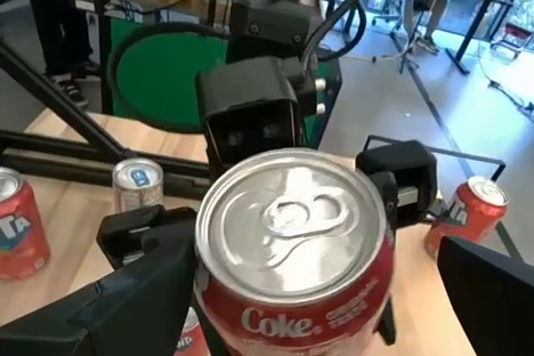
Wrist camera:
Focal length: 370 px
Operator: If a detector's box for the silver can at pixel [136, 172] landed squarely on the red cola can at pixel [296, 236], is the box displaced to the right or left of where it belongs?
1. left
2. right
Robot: 2
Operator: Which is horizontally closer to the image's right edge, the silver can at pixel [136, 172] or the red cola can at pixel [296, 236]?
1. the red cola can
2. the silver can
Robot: 1
